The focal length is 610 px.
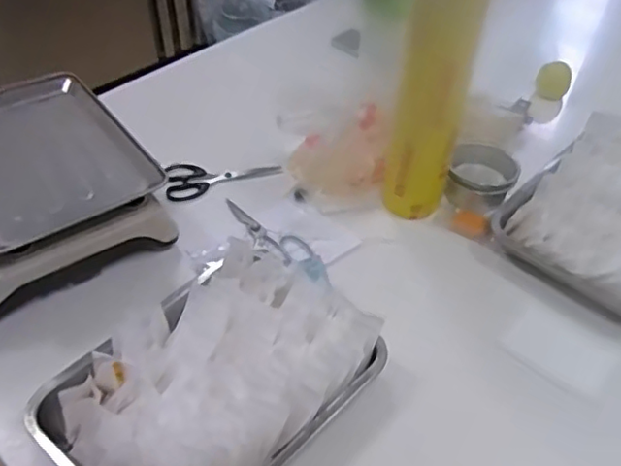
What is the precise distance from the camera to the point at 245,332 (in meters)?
0.710

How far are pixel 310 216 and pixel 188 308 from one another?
26.7 centimetres

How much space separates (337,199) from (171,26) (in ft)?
5.776

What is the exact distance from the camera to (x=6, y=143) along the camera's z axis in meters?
0.869

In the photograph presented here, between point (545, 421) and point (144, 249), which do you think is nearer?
point (545, 421)

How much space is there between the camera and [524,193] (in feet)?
3.057

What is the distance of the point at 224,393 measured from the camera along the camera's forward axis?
0.638 m

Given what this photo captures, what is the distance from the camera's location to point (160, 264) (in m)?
0.867

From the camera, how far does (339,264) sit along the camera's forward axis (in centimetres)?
85.3

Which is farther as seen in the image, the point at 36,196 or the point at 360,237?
the point at 360,237

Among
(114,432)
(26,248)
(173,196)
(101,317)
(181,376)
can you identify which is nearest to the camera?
(114,432)

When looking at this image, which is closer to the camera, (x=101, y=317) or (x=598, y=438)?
(x=598, y=438)

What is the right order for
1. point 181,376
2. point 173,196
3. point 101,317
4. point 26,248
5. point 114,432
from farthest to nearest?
1. point 173,196
2. point 101,317
3. point 26,248
4. point 181,376
5. point 114,432

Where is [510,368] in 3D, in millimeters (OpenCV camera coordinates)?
(248, 167, 734)

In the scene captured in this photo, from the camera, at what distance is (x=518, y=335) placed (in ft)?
2.507

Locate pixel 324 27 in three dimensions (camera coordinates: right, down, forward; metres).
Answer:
(0.032, -0.432, 1.353)

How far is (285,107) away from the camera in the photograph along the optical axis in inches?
54.33

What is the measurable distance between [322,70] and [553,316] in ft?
2.569

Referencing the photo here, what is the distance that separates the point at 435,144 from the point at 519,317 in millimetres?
260

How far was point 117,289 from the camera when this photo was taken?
851 millimetres

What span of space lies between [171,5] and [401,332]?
2029 mm

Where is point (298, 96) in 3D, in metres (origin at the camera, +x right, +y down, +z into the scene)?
(-0.024, -0.294, 1.379)

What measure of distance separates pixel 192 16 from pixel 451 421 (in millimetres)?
2239
